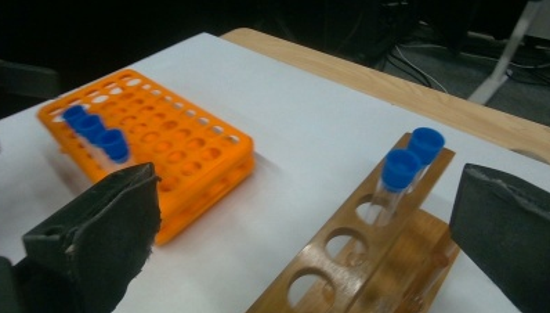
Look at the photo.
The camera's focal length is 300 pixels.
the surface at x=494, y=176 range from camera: 3.0 inches.
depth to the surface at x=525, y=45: 65.7 inches.
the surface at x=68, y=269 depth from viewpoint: 2.2 inches.
